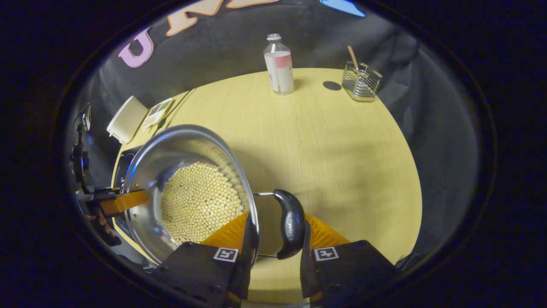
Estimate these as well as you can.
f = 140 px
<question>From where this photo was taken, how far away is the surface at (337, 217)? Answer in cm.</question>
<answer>18.2 centimetres</answer>
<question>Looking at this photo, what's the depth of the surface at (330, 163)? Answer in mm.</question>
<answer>228 millimetres</answer>
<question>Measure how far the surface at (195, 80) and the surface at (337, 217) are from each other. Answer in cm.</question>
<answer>65.2 centimetres</answer>
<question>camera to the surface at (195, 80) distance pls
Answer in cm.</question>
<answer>39.7 centimetres</answer>
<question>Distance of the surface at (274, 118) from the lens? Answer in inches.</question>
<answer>11.5 inches</answer>
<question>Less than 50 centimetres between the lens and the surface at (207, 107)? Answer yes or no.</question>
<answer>yes</answer>
